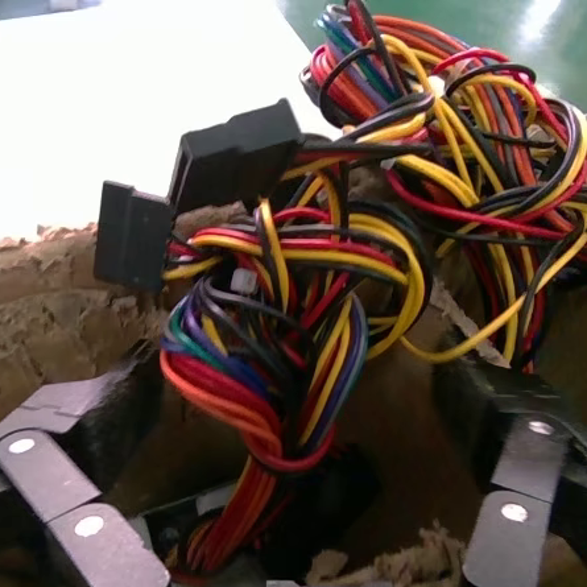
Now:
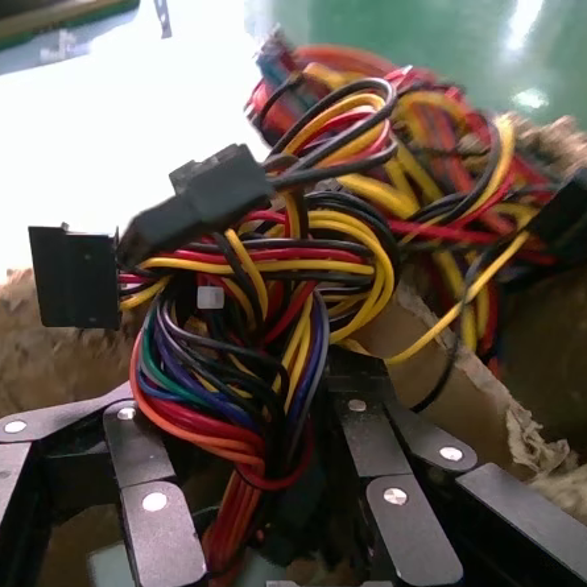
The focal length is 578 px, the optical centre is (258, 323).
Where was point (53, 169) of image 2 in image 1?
[61, 122]
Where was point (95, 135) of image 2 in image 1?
[107, 90]
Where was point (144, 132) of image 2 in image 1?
[157, 92]
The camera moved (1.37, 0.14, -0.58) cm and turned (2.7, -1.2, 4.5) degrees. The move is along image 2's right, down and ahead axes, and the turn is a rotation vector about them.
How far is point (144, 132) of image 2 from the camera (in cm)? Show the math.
In image 1: (157, 92)
Lens distortion: small
Corrected for the turn = (157, 92) rotated by (-2.7, 1.2, -4.5) degrees = (155, 132)
Disparity in x = 155 − 144 = 11 px
Pixels from centre = 155 − 258 = -103 px
Depth = (focal length × move right − pixels from centre × move ahead) / disparity = (578 × 1.37 − (-103) × (-0.58)) / 11 = (791.86 − 59.74) / 11 = 732.12 / 11 = 66.6 cm
